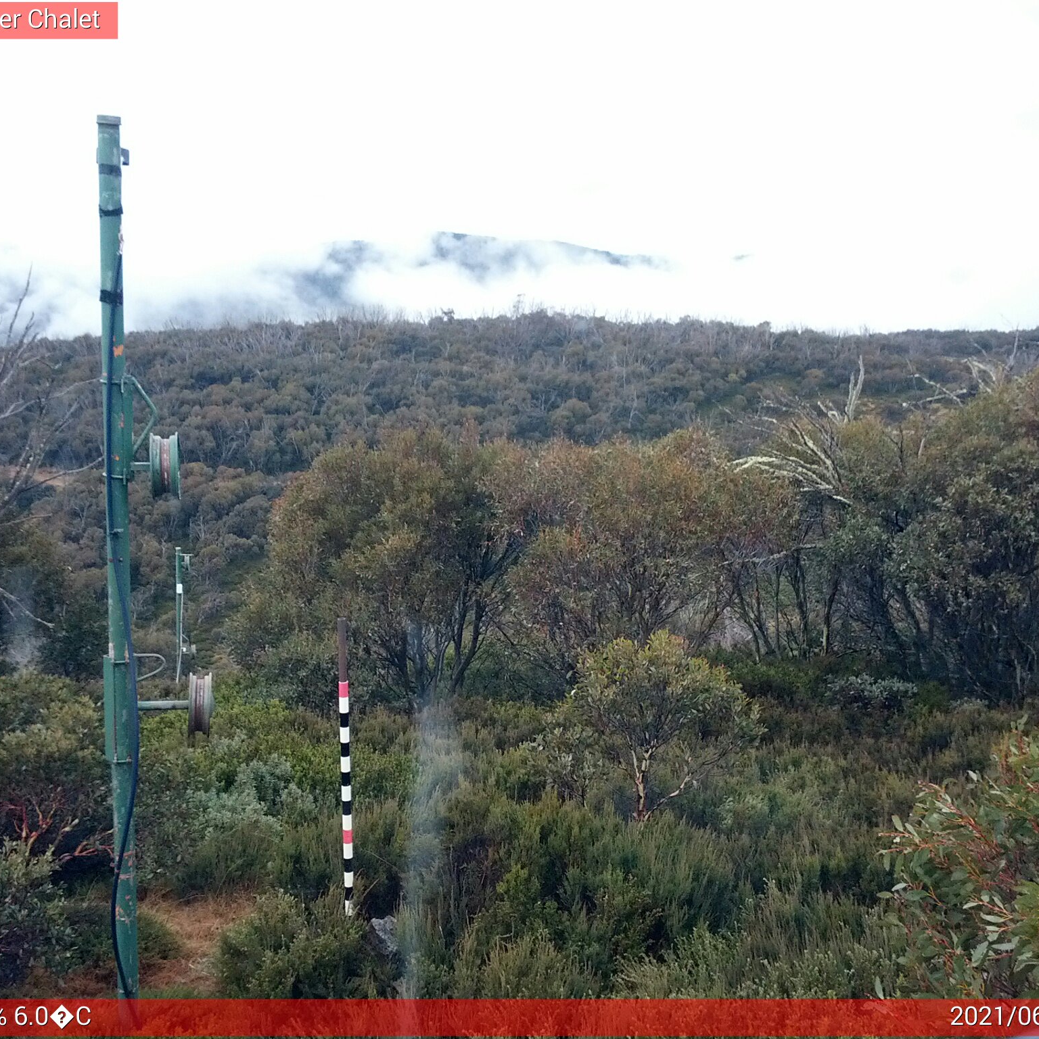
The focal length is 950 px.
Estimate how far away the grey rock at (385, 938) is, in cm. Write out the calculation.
Endpoints: (390, 915), (390, 957)
True span ≈ 25.4 cm
Apparent span = 957 − 915 = 42 px
Distance = focal length × true span / apparent span = 950 × 25.4 / 42 = 574.5 cm
